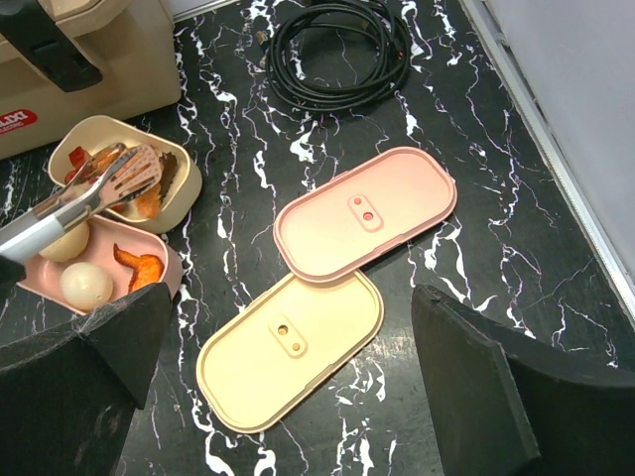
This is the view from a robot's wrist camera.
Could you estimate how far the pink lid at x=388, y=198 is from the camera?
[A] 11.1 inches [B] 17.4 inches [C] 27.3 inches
[B]
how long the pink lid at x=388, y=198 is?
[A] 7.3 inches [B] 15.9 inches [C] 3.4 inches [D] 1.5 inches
[A]
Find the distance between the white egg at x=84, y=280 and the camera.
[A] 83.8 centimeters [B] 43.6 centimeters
[B]
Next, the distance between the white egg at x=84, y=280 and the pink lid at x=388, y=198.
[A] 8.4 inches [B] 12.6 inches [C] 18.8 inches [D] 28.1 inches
[B]
